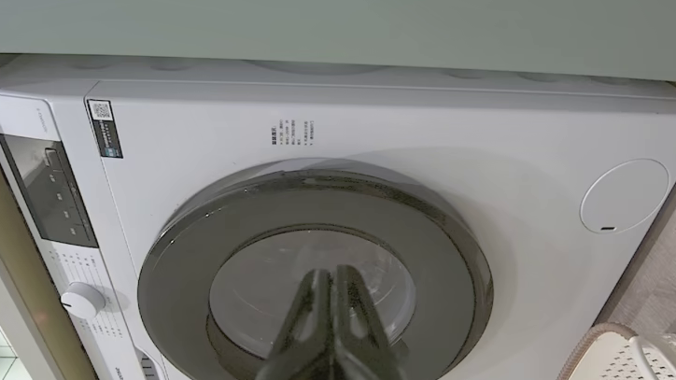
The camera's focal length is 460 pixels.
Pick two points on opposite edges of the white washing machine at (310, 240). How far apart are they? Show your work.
Actual span ≈ 82.4 cm
Endpoints: (33, 231), (635, 251)
Apparent span = √((635 − 33)² + (251 − 231)²) = 602 px
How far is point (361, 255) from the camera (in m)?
0.622
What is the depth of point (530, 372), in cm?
79.4
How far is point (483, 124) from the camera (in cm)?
49.8
